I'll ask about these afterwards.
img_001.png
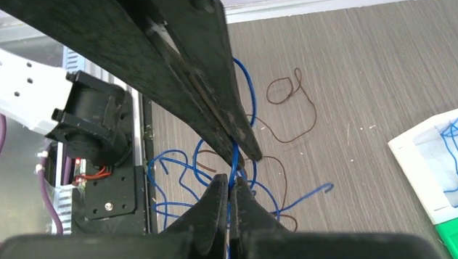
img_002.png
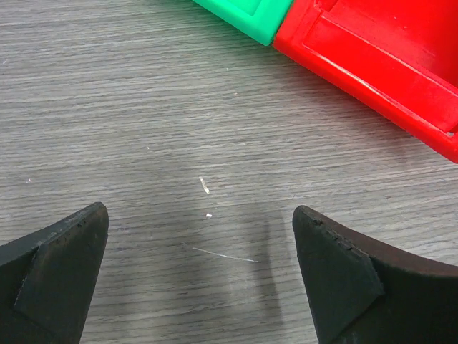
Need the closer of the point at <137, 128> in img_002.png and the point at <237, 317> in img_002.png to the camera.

the point at <237, 317> in img_002.png

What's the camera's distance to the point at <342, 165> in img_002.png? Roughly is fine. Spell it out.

nineteen centimetres

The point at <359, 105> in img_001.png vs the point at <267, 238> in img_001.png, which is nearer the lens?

the point at <267, 238> in img_001.png

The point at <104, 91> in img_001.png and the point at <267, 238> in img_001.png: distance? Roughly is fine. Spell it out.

thirty-six centimetres

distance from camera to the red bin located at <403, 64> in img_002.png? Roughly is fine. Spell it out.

sixteen centimetres

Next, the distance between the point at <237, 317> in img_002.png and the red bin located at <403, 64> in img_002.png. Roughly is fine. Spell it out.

fifteen centimetres

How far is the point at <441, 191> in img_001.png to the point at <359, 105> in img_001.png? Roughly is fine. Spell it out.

seventeen centimetres

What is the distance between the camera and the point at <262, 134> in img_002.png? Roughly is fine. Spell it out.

nineteen centimetres

